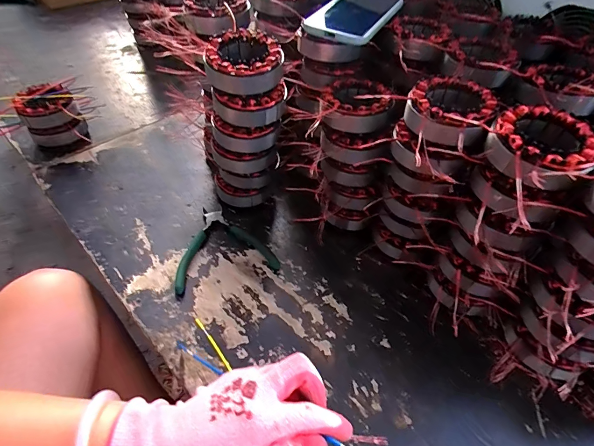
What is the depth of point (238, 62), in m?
0.387
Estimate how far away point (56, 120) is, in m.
0.579
